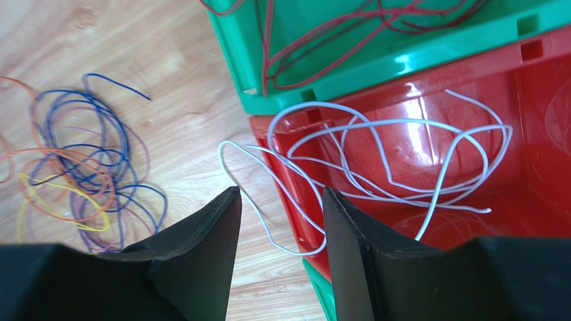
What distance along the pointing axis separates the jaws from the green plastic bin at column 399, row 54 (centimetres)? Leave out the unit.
3.3

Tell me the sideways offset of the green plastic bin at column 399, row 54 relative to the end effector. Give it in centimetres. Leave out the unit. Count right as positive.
5.2

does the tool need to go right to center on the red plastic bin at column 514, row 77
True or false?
True.

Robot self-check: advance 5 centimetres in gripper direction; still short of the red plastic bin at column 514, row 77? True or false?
True.

